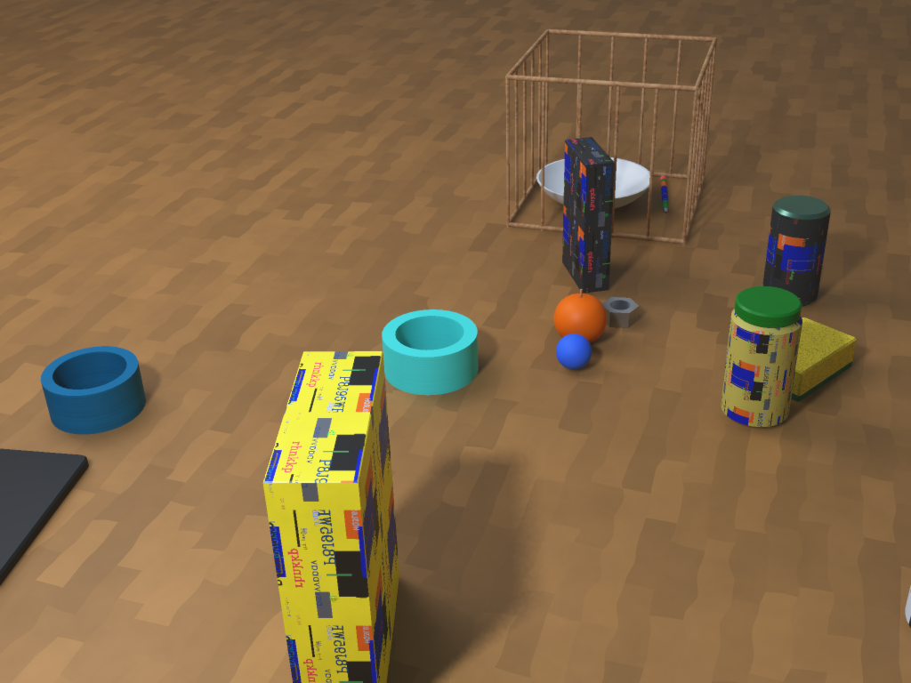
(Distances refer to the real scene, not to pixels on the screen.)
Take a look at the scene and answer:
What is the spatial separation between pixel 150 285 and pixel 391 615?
2.361ft

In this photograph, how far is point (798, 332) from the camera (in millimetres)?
1062

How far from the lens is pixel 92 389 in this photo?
3.692ft

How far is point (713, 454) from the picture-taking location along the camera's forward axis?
1.076 meters

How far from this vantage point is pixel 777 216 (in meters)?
1.287

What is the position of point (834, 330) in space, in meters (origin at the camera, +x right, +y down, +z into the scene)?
(0.417, -0.012, 1.205)

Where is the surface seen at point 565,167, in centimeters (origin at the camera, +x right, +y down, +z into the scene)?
(13.8, -21.9, 137.9)

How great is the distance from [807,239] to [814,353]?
0.176 meters

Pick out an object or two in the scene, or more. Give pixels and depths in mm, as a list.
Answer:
- pen (665,194): 1617 mm
- box (335,519): 703 mm

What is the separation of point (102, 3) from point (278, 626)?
2362mm

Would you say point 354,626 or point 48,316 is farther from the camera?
point 48,316

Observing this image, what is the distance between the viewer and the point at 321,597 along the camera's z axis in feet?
2.419

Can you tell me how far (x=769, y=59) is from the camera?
222.5 centimetres

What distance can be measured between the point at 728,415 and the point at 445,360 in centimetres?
29.9

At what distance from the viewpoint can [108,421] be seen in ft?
3.738

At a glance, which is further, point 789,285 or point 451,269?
point 451,269

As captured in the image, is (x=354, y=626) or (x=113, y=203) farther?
(x=113, y=203)

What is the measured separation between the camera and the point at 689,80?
6.950 feet
